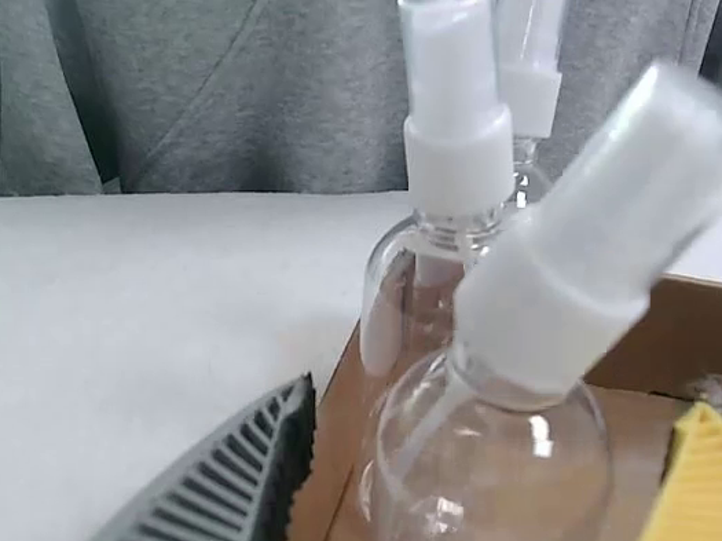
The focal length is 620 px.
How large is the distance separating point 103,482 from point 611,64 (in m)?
0.366

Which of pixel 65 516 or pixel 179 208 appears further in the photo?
pixel 179 208

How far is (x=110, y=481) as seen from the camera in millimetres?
229

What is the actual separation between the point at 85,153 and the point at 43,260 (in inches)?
3.96

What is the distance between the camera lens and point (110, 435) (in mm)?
244

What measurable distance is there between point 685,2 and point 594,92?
7.9 centimetres

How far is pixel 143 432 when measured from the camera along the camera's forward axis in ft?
0.808

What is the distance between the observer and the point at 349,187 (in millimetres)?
406

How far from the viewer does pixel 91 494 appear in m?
0.225

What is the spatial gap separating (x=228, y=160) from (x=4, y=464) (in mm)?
225

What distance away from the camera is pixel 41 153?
1.269 ft

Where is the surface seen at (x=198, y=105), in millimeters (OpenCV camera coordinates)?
(-99, -101, 379)

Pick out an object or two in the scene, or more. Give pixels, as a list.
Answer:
- tilted bottle (495, 463)

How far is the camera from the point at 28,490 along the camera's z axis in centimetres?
22.4

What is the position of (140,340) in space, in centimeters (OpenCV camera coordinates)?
(-10.0, 3.2, 28.3)

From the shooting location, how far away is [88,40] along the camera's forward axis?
362mm

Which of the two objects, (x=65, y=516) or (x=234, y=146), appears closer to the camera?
(x=65, y=516)

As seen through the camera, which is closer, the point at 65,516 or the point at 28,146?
the point at 65,516
